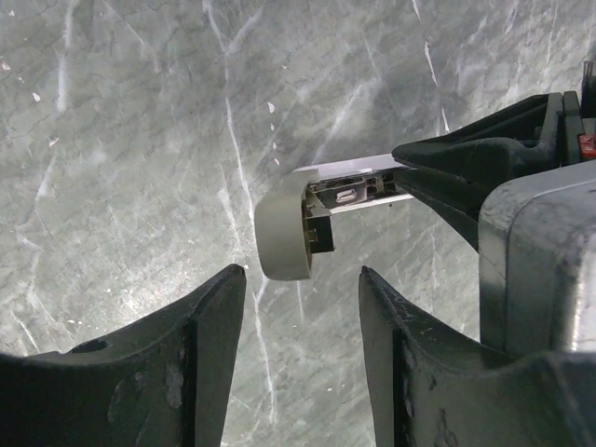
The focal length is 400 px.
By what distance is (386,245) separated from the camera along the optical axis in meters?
0.28

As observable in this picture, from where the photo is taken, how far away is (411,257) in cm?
28.4

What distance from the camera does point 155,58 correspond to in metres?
0.20

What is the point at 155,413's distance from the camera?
71 mm

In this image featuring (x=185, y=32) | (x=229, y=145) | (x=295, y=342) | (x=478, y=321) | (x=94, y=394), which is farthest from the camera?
(x=478, y=321)

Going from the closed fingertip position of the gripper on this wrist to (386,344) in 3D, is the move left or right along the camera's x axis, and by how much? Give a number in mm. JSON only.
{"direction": "right", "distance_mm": 19}

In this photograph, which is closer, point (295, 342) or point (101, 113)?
point (101, 113)

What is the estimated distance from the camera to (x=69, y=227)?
0.21m

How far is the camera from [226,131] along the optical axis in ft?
0.72

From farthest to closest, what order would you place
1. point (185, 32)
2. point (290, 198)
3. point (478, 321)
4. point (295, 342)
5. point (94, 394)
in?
point (478, 321) → point (295, 342) → point (185, 32) → point (290, 198) → point (94, 394)

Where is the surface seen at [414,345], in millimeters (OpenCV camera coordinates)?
(23, 23, 76)

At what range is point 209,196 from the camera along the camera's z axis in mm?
230

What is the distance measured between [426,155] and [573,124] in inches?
2.68

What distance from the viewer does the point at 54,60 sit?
18.9cm

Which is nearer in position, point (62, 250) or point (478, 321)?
point (62, 250)

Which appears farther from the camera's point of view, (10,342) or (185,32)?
(10,342)

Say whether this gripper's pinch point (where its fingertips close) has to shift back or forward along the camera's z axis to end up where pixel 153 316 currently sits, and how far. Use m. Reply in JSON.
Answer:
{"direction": "back", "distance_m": 0.052}

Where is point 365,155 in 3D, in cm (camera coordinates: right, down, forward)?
(4.2, -4.2, 24.8)

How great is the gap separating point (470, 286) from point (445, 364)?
0.28 m

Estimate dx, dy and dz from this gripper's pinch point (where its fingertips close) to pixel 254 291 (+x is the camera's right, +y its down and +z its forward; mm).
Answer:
(-29, 25, 109)

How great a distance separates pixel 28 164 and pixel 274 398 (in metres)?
0.21

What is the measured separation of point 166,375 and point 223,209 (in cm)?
16.4

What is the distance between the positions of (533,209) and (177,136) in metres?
0.19

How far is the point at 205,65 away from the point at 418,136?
13.5 cm

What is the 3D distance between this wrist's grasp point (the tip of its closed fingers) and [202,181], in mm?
102

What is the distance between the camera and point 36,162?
201 mm

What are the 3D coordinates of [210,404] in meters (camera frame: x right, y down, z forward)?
(-0.023, 0.048, 0.107)
